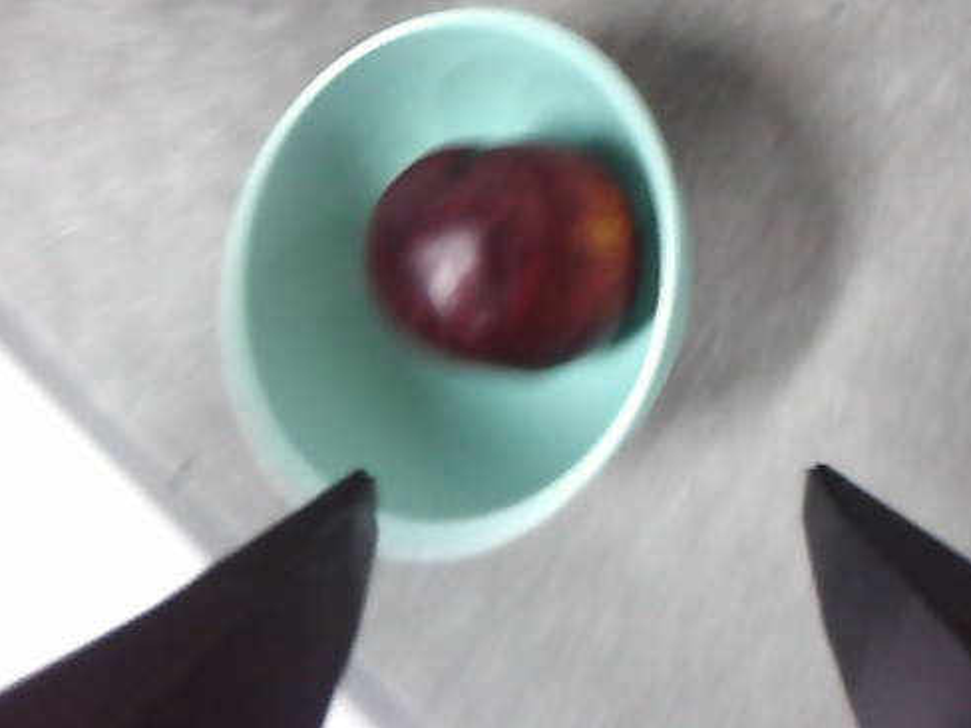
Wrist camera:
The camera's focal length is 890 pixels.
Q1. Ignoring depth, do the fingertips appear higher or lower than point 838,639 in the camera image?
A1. higher

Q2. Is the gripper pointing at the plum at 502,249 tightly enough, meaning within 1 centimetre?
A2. no

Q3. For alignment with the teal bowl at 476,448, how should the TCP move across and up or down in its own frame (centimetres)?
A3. 2.9 centimetres left, 4.9 centimetres down

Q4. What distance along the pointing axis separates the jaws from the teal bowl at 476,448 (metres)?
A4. 0.092 metres

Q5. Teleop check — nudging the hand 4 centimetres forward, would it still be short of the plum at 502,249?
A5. yes

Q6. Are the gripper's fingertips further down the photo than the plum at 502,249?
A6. yes

